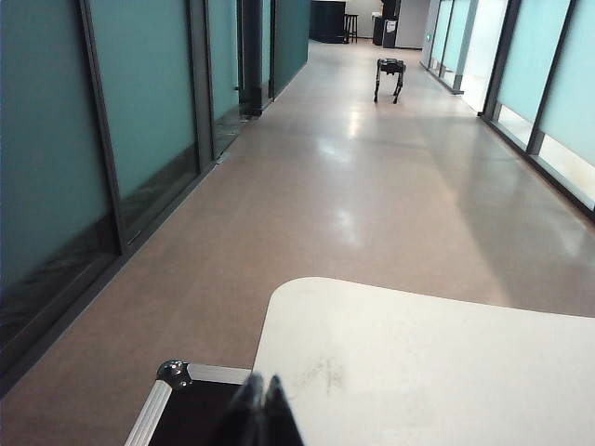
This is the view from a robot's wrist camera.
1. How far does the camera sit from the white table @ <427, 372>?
About 325 millimetres.
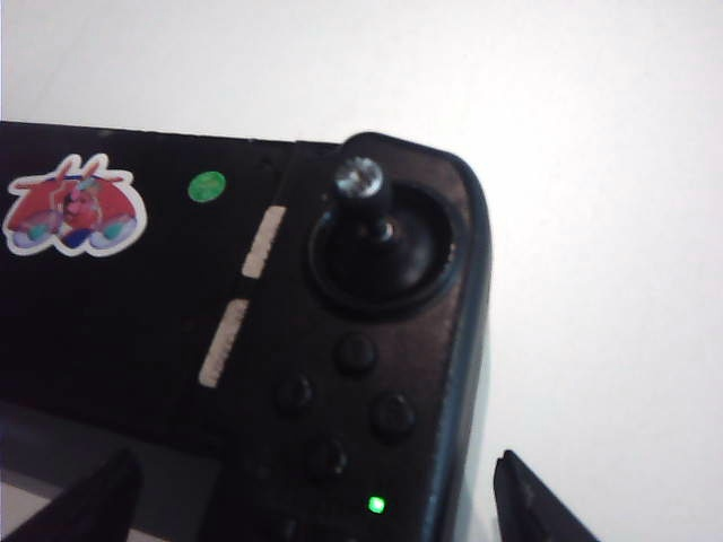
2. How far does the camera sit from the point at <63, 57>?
About 211 millimetres.
